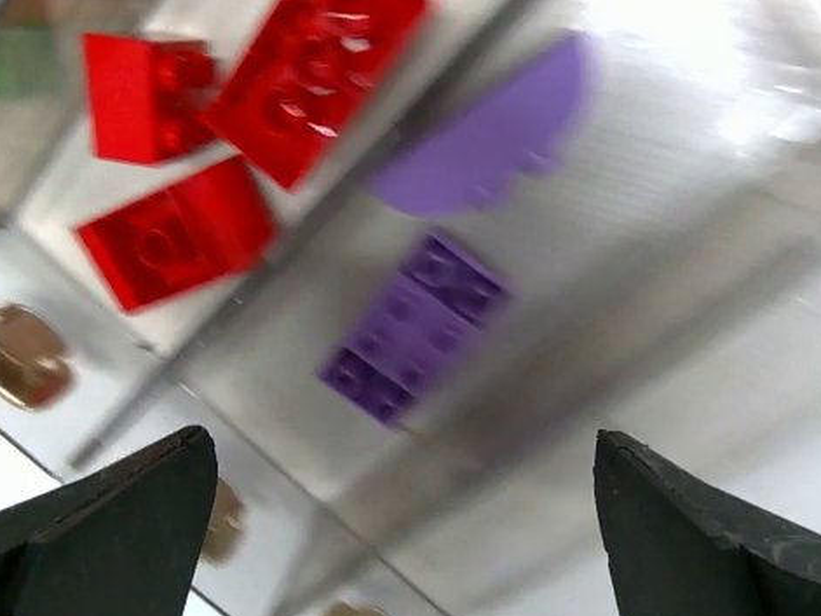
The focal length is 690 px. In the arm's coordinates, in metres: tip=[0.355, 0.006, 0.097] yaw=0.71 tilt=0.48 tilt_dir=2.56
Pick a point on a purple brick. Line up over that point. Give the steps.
Purple brick: at (441, 264)
Spot straight below the gripper: (439, 338)
Error right in the image ≈ 0.000 m
Error up in the image ≈ 0.023 m
Image right, in the arm's axes = (cos(yaw), sin(yaw)) = (cos(0.71), sin(0.71)) = (0.758, 0.652)
Image up, in the arm's axes = (-sin(yaw), cos(yaw)) = (-0.652, 0.758)
Move = error right × image right + error up × image up = 0.000 × (0.758, 0.652) + 0.023 × (-0.652, 0.758) = (-0.015, 0.017) m
Goal = tip + move = (0.355, 0.006) + (-0.015, 0.017) = (0.340, 0.023) m
Distance to move = √((-0.015)² + 0.017²) = 0.023 m
Already lined up (within 0.02 m)? 0.023 ≥ 0.02, so no
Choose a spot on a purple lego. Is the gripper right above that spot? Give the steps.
Purple lego: at (464, 168)
Spot straight below the gripper: (439, 338)
Error right in the image ≈ 0.008 m
Error up in the image ≈ 0.052 m
Image right, in the arm's axes = (cos(yaw), sin(yaw)) = (cos(0.71), sin(0.71)) = (0.758, 0.652)
Image up, in the arm's axes = (-sin(yaw), cos(yaw)) = (-0.652, 0.758)
Move = error right × image right + error up × image up = 0.008 × (0.758, 0.652) + 0.052 × (-0.652, 0.758) = (-0.028, 0.045) m
Goal = tip + move = (0.355, 0.006) + (-0.028, 0.045) = (0.327, 0.051) m
Distance to move = √((-0.028)² + 0.045²) = 0.053 m
Lined up (within 0.02 m)? 0.053 ≥ 0.02, so no
